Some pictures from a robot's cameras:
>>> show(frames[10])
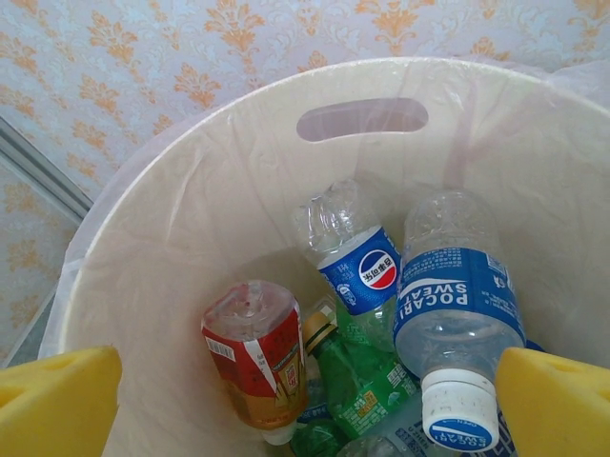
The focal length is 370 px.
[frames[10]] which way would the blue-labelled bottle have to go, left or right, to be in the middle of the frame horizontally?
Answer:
left
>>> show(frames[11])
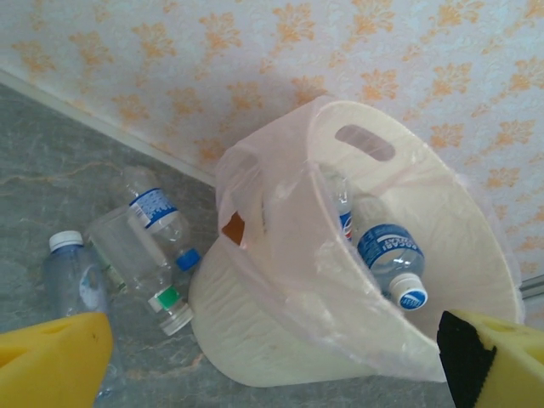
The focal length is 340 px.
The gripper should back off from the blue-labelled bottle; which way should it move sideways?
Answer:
left
